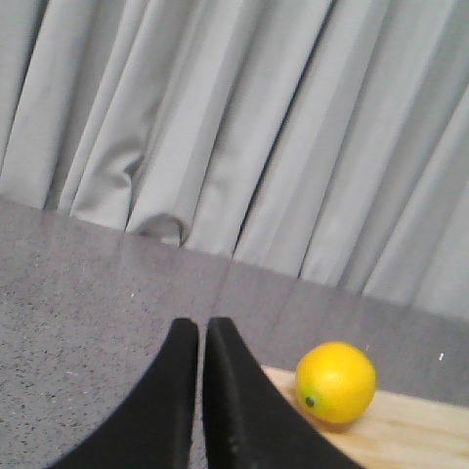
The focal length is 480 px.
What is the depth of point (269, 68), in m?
0.722
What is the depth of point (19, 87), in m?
0.692
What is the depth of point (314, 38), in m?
0.690
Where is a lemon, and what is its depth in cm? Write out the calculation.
Pixel: (336, 382)
Edges: (317, 418), (353, 346)
Span in pixels = sqrt((353 - 317)**2 + (418 - 346)**2) = 80 px
Actual span ~ 7.3 cm
Distance = focal length * actual span / span in pixels = 480 * 7.3 / 80 = 43.8 cm
